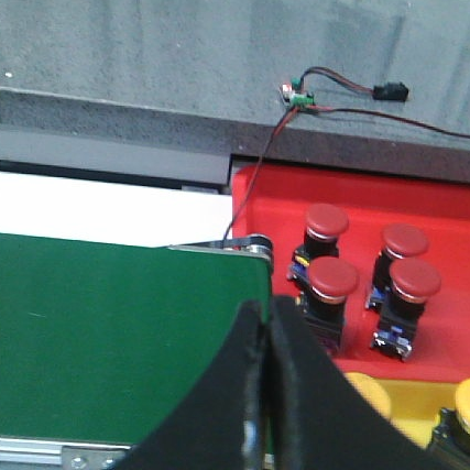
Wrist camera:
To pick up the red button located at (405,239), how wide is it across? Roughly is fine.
Roughly 4 centimeters.
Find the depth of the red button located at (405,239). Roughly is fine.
Roughly 44 centimeters.
